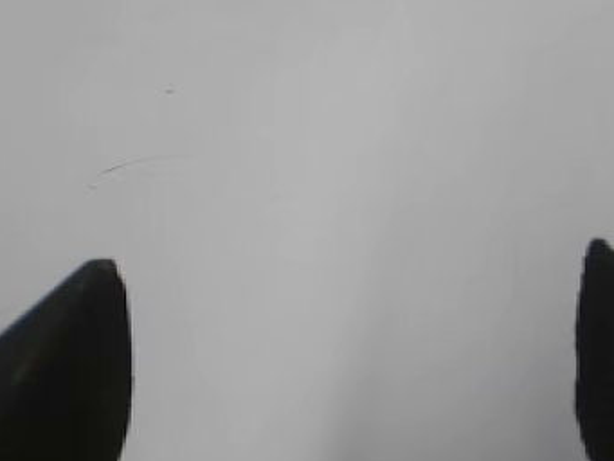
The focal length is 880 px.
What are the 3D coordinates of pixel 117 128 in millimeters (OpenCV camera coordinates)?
(-83, -45, 392)

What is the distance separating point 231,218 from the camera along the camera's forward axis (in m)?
0.367

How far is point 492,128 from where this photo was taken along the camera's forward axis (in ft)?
1.235

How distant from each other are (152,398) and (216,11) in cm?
18.5

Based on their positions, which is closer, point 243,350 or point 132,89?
point 243,350

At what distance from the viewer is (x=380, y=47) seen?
402 millimetres

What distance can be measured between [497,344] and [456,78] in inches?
4.88

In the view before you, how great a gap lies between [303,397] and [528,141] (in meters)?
0.143

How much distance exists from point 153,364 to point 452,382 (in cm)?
11.1

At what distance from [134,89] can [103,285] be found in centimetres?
30.5

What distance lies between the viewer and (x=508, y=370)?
1.085 ft

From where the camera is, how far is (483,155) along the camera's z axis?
37.1cm

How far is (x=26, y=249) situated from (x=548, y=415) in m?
0.213

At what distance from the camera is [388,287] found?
0.348m

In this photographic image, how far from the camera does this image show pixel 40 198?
1.245 ft

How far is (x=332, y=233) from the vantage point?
0.361m

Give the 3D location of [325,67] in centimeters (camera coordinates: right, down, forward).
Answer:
(0.8, -7.4, 39.9)

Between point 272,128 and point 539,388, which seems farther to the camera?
point 272,128

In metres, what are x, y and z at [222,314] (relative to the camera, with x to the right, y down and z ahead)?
(-0.032, 0.032, 0.349)

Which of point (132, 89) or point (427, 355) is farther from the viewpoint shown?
point (132, 89)

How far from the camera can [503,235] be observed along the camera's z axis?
13.93 inches
